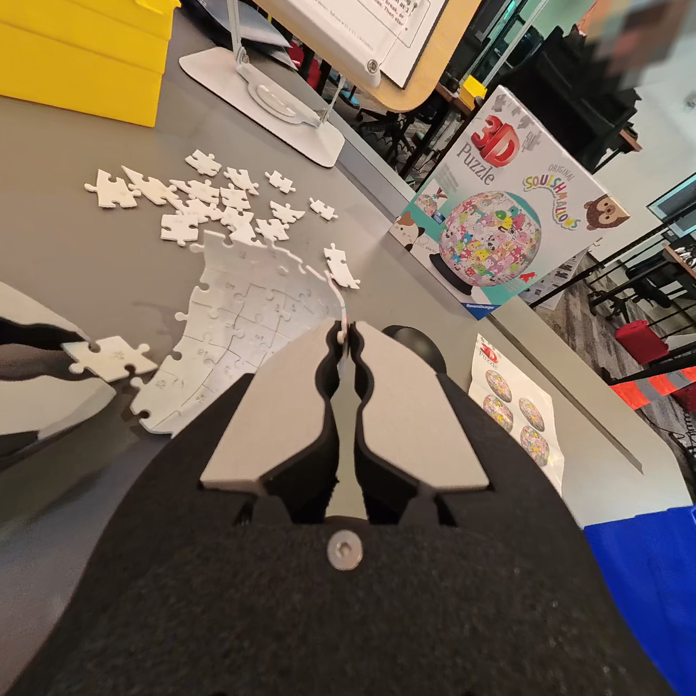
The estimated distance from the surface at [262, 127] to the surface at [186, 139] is 0.138 m.
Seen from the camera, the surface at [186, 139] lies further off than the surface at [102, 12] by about 0.101 m.
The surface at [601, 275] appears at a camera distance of 4.457 m.
